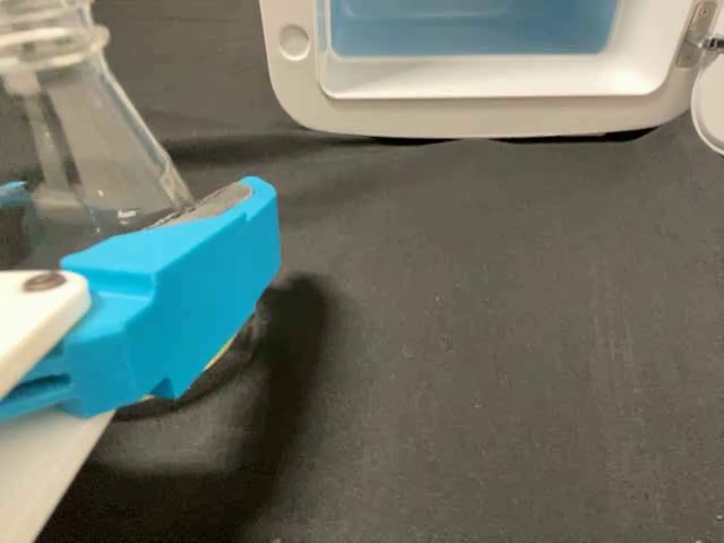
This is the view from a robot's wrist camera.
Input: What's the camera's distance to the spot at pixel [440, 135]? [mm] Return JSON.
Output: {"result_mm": 327}
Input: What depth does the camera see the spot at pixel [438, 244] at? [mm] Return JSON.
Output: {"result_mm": 232}
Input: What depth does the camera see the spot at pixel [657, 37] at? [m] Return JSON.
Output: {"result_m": 0.304}
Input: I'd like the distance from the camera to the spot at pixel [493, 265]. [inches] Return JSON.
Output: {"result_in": 8.6}
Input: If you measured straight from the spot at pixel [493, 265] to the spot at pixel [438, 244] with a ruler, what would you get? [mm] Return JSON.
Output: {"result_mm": 28}
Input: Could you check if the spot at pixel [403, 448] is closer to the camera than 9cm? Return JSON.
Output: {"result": false}
